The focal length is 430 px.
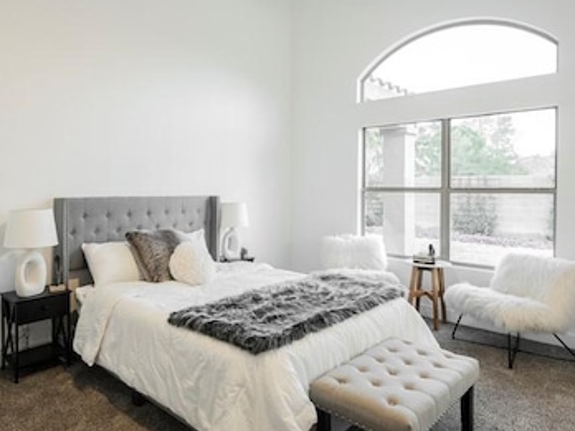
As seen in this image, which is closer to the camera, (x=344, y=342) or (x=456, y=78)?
(x=344, y=342)

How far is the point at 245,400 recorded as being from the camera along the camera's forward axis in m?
1.94

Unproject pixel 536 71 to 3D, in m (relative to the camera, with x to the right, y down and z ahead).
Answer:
(2.18, -1.31, 4.21)

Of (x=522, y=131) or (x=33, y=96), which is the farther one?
(x=522, y=131)

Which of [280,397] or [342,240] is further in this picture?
[342,240]

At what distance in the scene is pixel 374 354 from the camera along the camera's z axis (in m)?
2.43

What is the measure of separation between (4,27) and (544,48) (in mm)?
4550

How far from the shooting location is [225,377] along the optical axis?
1993 millimetres

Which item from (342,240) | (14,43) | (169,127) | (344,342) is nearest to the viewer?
(344,342)

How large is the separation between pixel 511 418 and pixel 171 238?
249 cm

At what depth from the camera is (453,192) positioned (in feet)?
15.4

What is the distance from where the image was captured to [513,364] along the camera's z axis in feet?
12.0

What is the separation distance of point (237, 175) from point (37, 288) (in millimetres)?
2498

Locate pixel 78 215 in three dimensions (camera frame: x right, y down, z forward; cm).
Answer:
(-169, 0, 321)

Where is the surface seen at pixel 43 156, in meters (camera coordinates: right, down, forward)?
(-1.91, -0.46, 3.04)

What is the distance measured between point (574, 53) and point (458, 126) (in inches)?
41.0

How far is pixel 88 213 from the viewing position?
10.8 ft

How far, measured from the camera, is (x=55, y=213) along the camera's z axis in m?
3.11

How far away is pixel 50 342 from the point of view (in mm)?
3163

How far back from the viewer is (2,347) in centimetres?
289

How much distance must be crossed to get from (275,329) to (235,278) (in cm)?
122

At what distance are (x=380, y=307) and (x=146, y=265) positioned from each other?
1690mm

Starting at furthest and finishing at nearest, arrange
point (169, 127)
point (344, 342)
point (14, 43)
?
point (169, 127)
point (14, 43)
point (344, 342)
